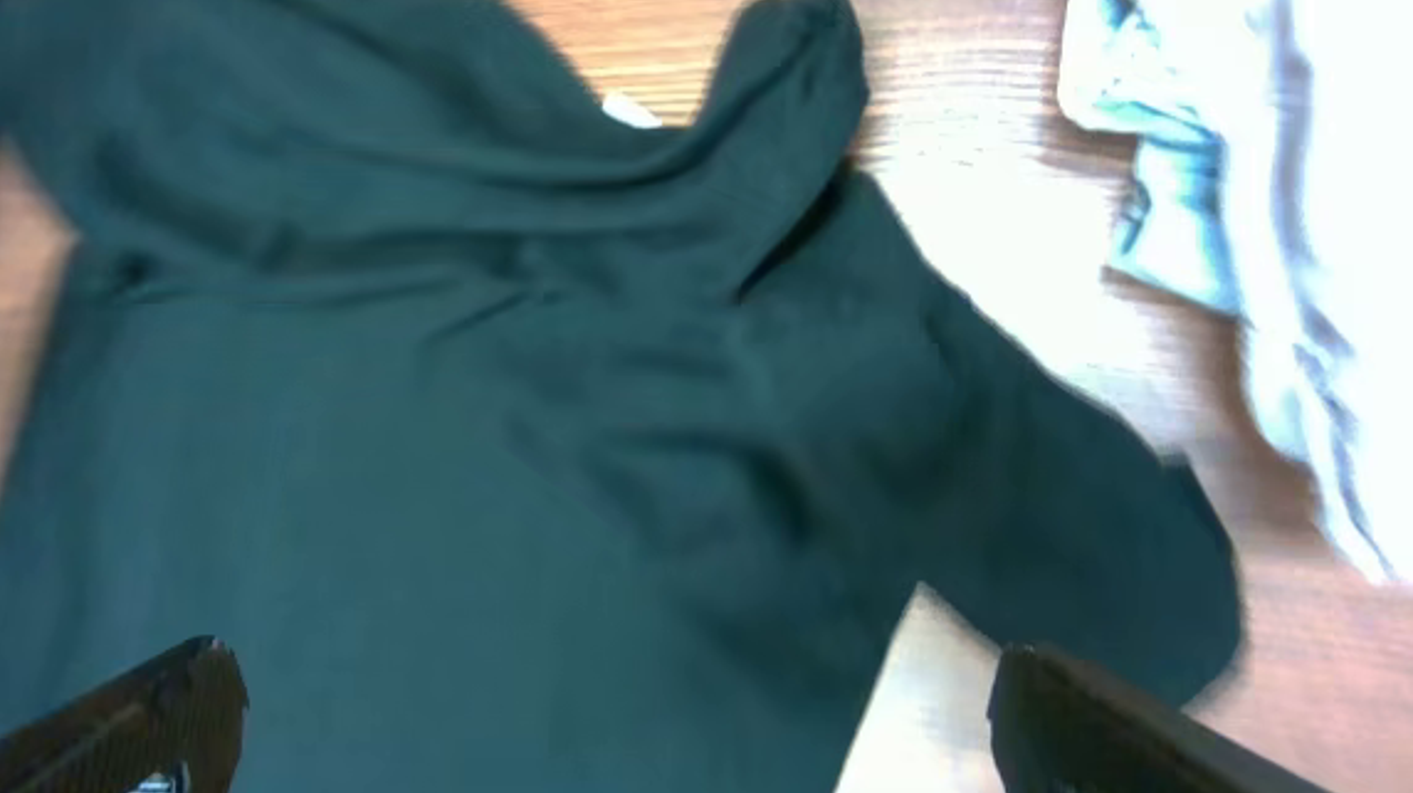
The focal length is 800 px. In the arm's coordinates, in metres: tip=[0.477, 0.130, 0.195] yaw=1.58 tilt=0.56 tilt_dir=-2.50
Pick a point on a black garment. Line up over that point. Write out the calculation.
Black garment: pixel (532, 421)
Where the gripper would land: (818, 496)
Error right in the picture ≈ -0.115 m
Error up in the picture ≈ 0.025 m
Picture right, in the arm's axes = (cos(yaw), sin(yaw)) = (cos(1.58), sin(1.58)) = (-0.009, 1.000)
Picture up, in the arm's axes = (-sin(yaw), cos(yaw)) = (-1.000, -0.009)
Move = error right × picture right + error up × picture up = -0.115 × (-0.009, 1.000) + 0.025 × (-1.000, -0.009) = (-0.024, -0.115) m
Goal = tip + move = (0.477, 0.130) + (-0.024, -0.115) = (0.453, 0.015) m
Distance to move = √((-0.024)² + (-0.115)²) = 0.117 m
Lined up already (within 0.02 m)? 0.117 ≥ 0.02, so no
